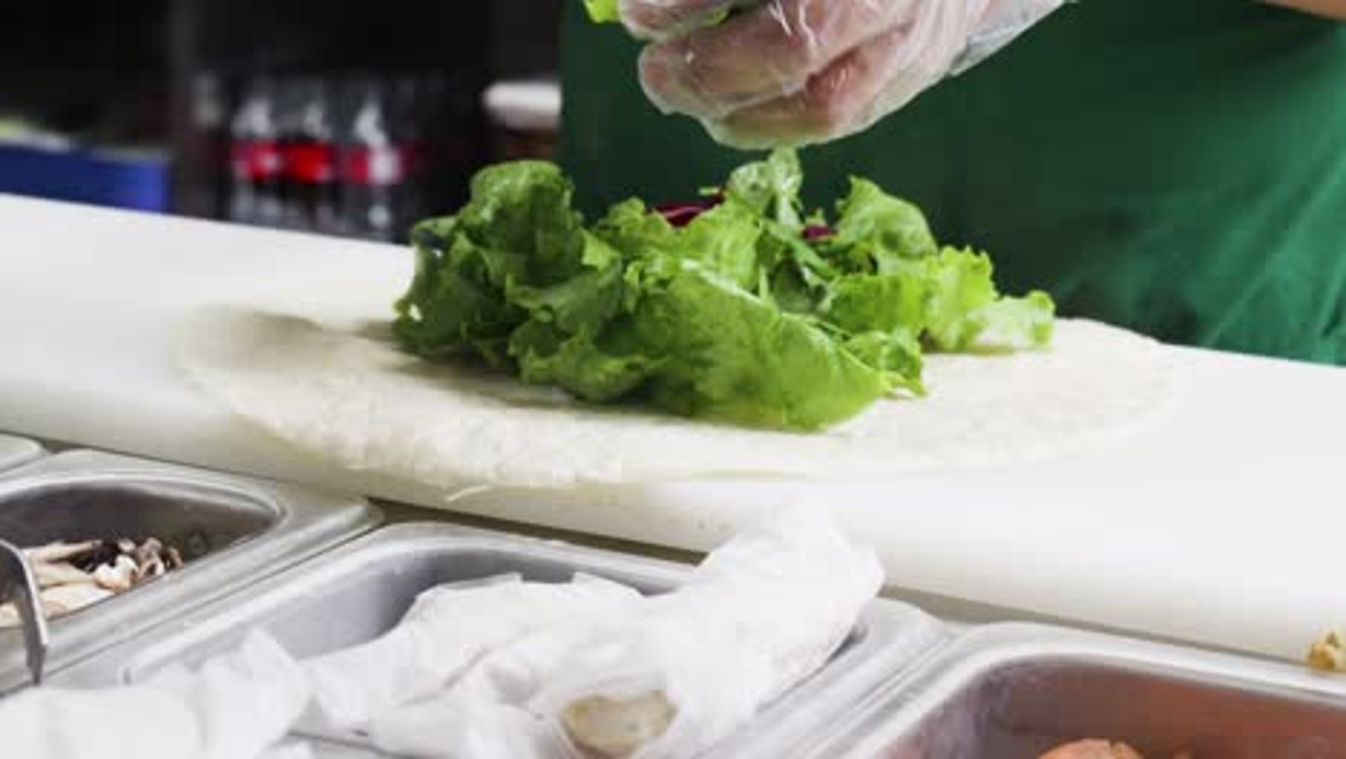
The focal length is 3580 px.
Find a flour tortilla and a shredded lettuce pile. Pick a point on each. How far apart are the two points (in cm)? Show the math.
Flour tortilla: at (645, 447), depth: about 102.3 cm
Shredded lettuce pile: at (706, 297), depth: about 105.2 cm
Difference in the image plane: about 4.7 cm
Depth difference = 105.2 - 102.3 = 2.9 cm
Straight-line distance = sqrt(difference in the image plane^2 + depth difference^2) = sqrt(4.7^2 + 2.9^2) = 5.5 cm
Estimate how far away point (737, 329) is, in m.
1.053
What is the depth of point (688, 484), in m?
0.991
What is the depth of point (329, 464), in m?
1.016
